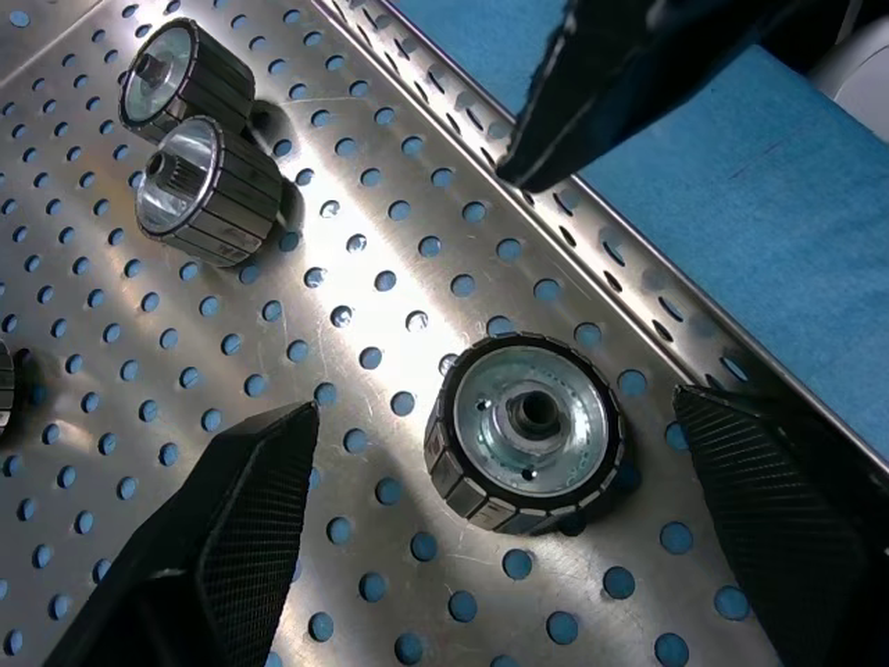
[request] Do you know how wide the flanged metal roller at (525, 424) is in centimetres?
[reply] About 3 cm
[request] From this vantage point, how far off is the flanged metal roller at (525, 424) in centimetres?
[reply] About 10 cm
